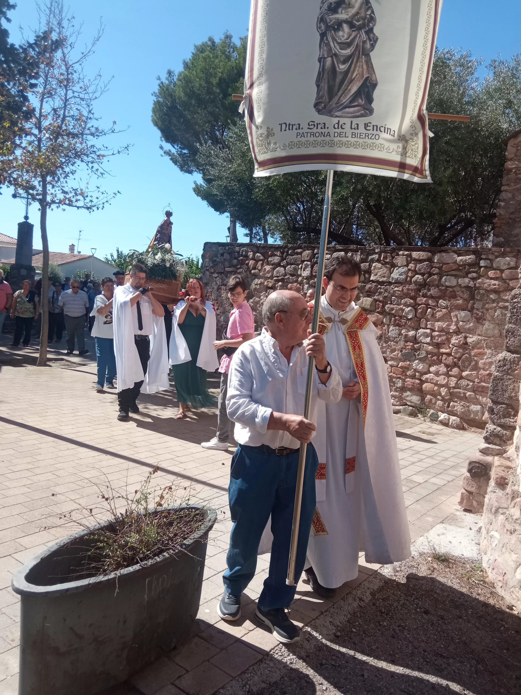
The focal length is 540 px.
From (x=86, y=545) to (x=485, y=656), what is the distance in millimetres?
2062

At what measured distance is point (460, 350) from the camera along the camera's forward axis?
816 cm

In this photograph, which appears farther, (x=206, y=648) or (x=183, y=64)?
(x=183, y=64)

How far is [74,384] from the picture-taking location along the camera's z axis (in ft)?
31.2

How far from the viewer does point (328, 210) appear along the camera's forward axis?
2.51 m

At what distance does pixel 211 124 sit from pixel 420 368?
19025 millimetres

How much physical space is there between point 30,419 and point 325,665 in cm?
531

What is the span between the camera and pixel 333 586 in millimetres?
3068

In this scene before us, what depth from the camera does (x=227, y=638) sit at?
8.79ft

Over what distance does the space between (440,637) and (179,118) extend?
25501 mm

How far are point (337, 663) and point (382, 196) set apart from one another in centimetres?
1163

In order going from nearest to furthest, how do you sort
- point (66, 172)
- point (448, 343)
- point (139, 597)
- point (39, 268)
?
point (139, 597) → point (448, 343) → point (66, 172) → point (39, 268)

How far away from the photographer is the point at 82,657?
6.73 feet

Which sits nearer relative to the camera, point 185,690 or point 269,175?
point 185,690

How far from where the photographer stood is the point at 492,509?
3.73 m

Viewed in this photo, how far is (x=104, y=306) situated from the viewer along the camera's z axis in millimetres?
8617

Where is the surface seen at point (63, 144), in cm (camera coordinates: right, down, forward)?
(-389, -401, 1066)

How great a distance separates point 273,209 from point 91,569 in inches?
594

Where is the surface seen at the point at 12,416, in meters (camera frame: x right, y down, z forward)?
(-3.15, 0.87, 6.85)

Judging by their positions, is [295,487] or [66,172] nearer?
[295,487]

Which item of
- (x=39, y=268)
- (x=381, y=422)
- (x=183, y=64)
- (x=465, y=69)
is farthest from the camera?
(x=39, y=268)

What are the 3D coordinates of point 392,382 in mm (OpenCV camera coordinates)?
(2208, 584, 9000)

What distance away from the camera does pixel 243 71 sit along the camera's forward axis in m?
22.5
